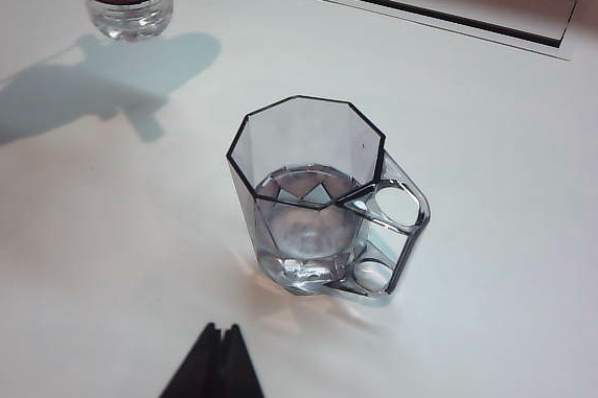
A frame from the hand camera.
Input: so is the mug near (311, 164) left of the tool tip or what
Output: No
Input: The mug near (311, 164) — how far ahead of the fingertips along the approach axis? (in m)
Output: 0.19 m
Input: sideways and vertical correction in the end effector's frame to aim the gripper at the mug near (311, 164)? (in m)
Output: Right 0.03 m and down 0.07 m
